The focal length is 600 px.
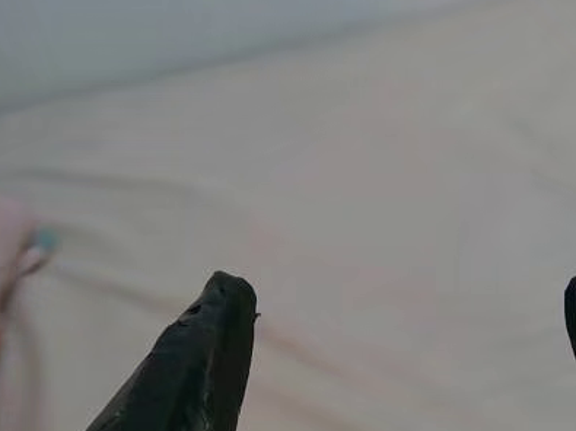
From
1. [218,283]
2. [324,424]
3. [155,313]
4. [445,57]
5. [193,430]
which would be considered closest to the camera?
[193,430]

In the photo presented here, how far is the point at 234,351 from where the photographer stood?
0.09 m

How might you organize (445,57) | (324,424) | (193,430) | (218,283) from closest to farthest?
1. (193,430)
2. (218,283)
3. (324,424)
4. (445,57)

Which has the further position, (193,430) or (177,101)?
(177,101)

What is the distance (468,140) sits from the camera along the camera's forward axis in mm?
563

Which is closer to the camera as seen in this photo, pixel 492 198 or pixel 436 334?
pixel 436 334

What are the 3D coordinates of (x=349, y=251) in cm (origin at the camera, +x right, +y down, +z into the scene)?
(4.8, 2.8, 46.0)

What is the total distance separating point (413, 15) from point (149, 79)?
1.251 feet

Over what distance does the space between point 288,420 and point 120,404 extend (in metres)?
0.29

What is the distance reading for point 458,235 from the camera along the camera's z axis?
1.489ft

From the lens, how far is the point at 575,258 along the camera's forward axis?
1.344ft

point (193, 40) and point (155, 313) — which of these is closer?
point (155, 313)

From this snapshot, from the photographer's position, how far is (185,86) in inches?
32.12

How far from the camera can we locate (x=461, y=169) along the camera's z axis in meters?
0.52

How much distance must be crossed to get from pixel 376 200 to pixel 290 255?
0.09m

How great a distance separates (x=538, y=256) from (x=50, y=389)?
1.139ft

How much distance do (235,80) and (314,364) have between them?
0.51 meters

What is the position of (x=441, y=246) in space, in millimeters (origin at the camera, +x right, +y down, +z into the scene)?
(117, 24, 446)

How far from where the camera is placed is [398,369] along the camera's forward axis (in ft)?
1.19

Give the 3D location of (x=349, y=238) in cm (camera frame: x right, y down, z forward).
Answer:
(5.0, 1.8, 47.4)

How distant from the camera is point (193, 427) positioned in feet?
0.24

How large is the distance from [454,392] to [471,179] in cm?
22.3

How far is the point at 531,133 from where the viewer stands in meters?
0.55
